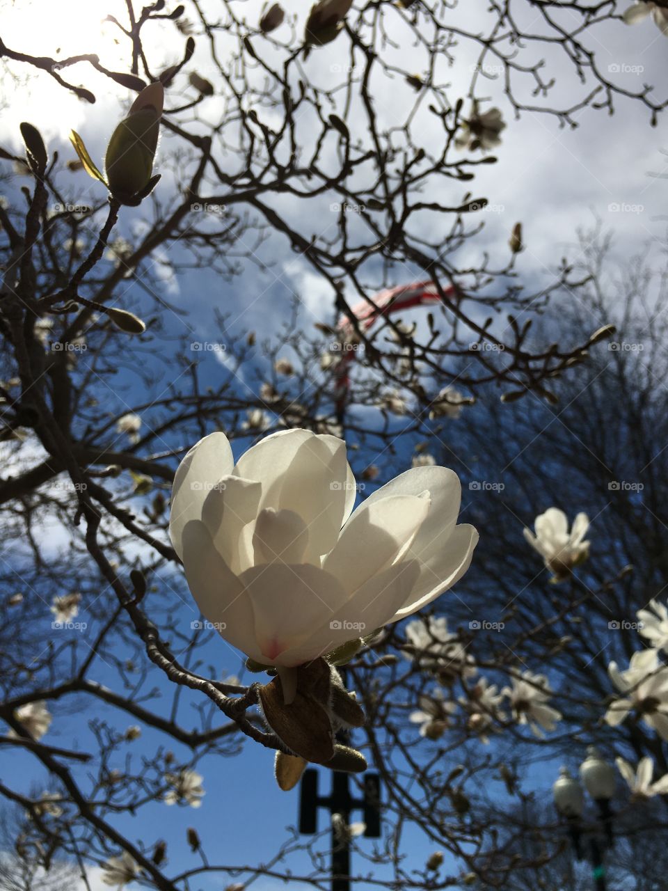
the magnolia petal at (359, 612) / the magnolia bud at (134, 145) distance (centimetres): 22.6
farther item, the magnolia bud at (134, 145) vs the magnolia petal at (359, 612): magnolia bud
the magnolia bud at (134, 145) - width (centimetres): 2.0
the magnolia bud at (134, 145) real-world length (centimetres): 5.2
